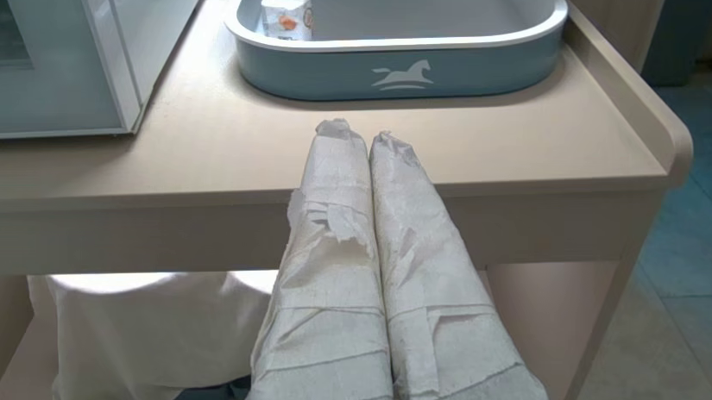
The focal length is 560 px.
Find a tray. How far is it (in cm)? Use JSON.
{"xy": [440, 9], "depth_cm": 70.4}
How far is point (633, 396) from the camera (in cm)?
124.9
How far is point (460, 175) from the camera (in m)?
0.448
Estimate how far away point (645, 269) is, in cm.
148.3
